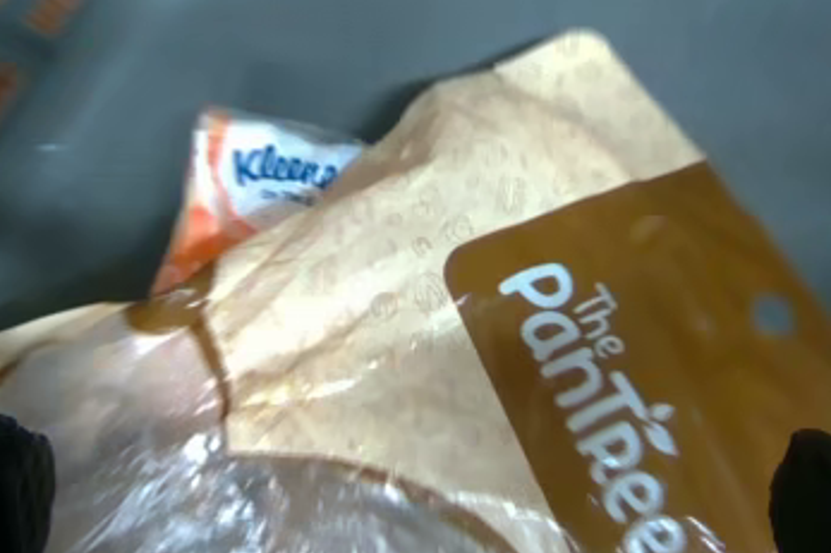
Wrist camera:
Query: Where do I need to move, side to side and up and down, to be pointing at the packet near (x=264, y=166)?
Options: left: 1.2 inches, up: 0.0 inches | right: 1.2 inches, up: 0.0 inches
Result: left: 1.2 inches, up: 0.0 inches
